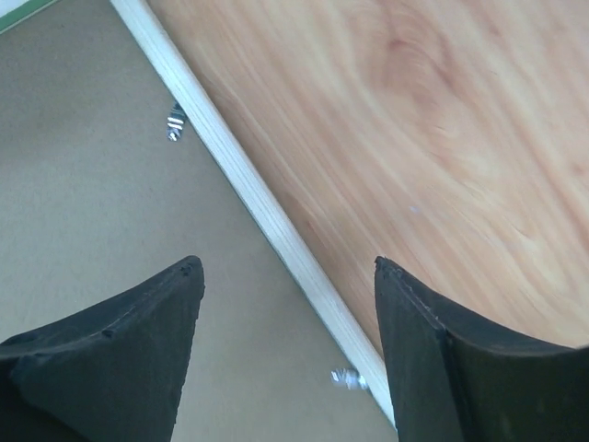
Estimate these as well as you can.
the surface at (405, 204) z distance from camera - 24 cm
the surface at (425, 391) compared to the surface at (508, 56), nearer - The surface at (425, 391)
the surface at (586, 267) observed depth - 25 cm
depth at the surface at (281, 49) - 23 cm
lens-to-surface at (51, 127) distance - 21 cm
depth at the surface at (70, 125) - 21 cm
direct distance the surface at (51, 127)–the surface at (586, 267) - 34 cm
